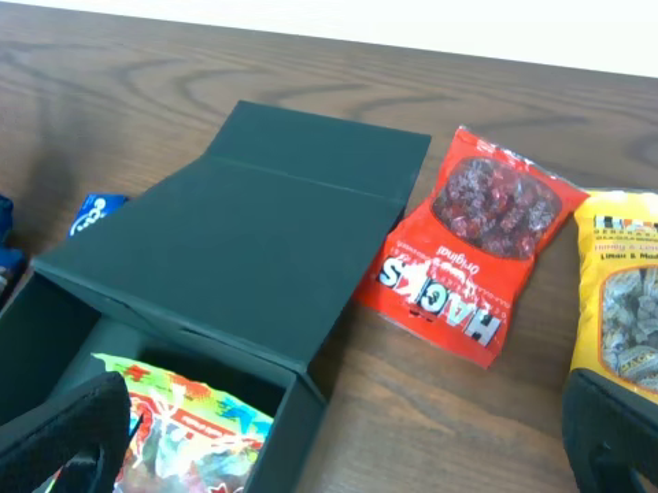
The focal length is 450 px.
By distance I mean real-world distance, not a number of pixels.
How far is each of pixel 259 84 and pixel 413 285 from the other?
28.4cm

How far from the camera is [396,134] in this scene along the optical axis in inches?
15.78

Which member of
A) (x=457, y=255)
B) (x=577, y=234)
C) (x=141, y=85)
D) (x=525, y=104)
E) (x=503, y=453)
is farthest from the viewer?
(x=141, y=85)

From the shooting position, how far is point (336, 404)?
0.295m

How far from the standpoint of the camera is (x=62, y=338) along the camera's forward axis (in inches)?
12.78

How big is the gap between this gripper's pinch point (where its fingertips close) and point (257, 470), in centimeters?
14.1

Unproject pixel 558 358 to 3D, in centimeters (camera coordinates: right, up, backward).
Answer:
(15.0, -7.3, -28.7)

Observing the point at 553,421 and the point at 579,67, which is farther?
the point at 579,67

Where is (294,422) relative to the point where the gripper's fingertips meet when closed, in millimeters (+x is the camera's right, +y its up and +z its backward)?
(-21, -61, -146)

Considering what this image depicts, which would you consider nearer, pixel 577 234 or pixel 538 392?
pixel 538 392

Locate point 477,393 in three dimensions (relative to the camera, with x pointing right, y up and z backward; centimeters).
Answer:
(9.6, -9.5, -28.4)

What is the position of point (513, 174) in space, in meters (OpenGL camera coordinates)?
(0.138, 0.054, -0.328)

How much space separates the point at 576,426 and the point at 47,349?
1.108 feet

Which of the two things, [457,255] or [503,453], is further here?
[457,255]

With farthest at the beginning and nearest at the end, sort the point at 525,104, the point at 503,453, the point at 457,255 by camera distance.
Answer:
1. the point at 525,104
2. the point at 457,255
3. the point at 503,453

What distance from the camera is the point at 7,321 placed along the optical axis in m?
0.281

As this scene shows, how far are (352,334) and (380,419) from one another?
60 mm

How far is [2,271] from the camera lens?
37.3 centimetres

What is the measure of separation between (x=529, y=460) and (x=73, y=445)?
26.1cm

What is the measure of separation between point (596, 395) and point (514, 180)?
0.890 ft

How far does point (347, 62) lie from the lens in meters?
0.462

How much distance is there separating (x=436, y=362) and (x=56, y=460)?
25.4 centimetres

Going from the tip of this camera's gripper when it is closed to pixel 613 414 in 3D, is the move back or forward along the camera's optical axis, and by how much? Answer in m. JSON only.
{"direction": "back", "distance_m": 0.021}

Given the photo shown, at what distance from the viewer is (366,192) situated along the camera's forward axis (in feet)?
1.227

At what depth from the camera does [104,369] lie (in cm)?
33.2

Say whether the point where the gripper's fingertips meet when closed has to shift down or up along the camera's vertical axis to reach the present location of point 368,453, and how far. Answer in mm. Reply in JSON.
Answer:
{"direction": "down", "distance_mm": 95}

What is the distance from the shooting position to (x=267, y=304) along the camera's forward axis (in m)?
0.263
